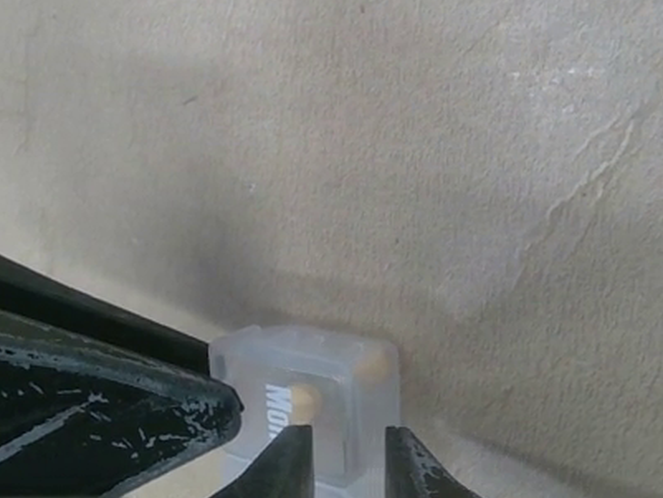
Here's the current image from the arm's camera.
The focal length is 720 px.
Please identify which of the spot at pixel (328, 12) and the spot at pixel (600, 196) is nearest the camera.
spot at pixel (600, 196)
What's the camera-distance offset of the spot at pixel (32, 164) beyond the spot at pixel (564, 346) in mm? A rough figure will do. Number only.
87
What's the depth to the spot at pixel (318, 301) in mm? A rough figure will do. Number only.
174
What's nearer the camera in this picture, the spot at pixel (562, 387) or the spot at pixel (314, 153)?
spot at pixel (562, 387)
Report the point-to-point distance between the spot at pixel (314, 153) and the spot at pixel (562, 387). Use mm. A rough figure will do. Number only.
75
